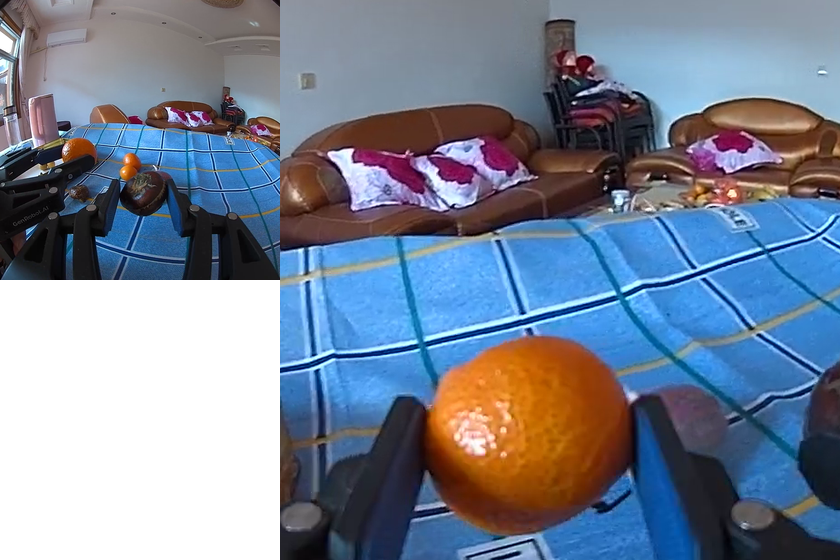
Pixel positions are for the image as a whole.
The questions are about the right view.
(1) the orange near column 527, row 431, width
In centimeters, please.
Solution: About 4.3 centimeters, judging by the image.
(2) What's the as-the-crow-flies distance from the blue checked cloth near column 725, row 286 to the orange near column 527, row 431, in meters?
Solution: My estimate is 0.372 meters.
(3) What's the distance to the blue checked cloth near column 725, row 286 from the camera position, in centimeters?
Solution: Close to 43.4 centimeters.
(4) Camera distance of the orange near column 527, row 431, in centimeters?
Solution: About 10.1 centimeters from the camera.
